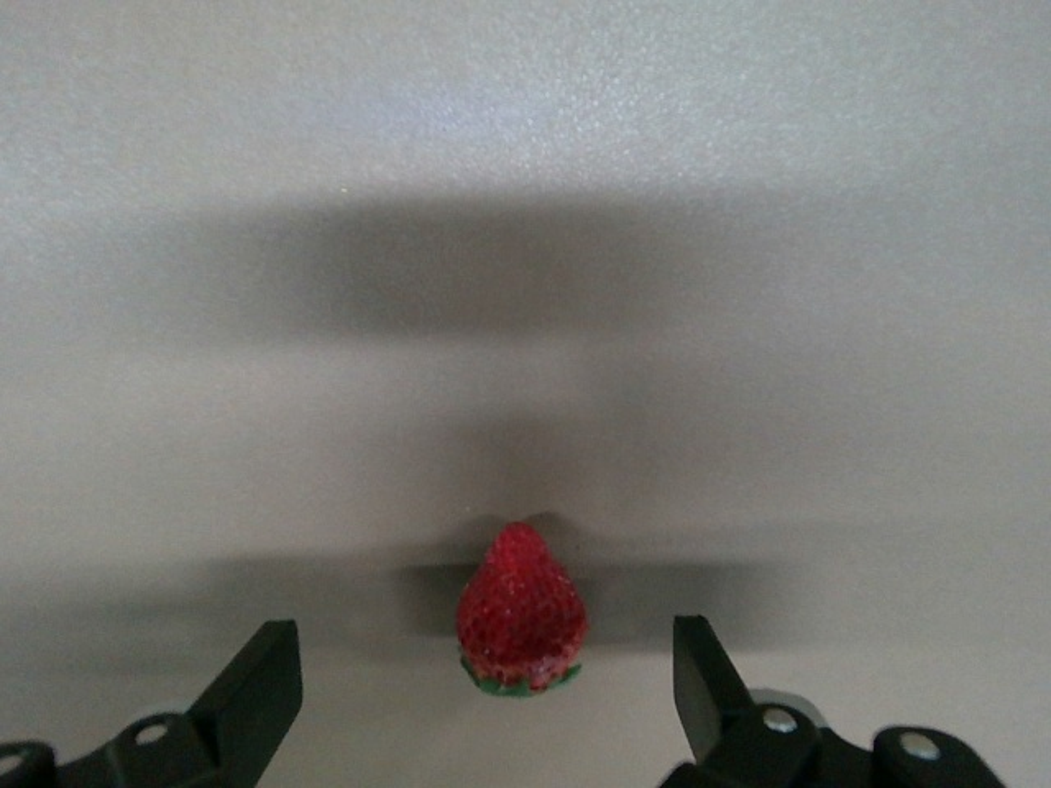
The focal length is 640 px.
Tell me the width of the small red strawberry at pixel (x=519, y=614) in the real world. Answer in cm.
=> ~2.9 cm
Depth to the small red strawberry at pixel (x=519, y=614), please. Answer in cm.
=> ~14.4 cm
